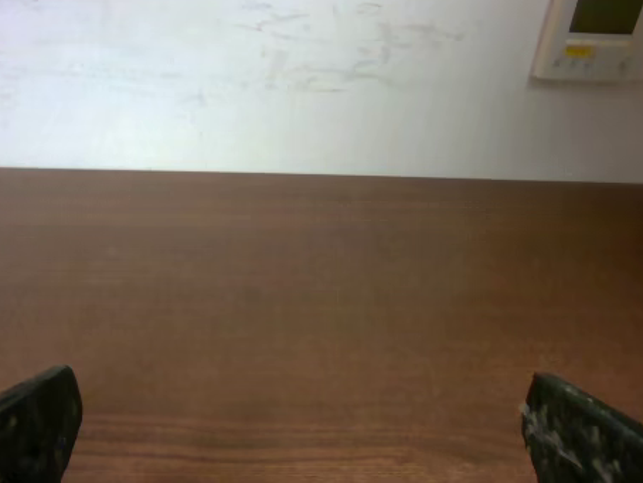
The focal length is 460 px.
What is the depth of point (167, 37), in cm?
53.9
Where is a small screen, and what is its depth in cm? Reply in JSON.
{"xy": [606, 24], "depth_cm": 54.7}
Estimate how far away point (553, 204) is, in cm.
58.5
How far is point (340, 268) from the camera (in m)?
0.438
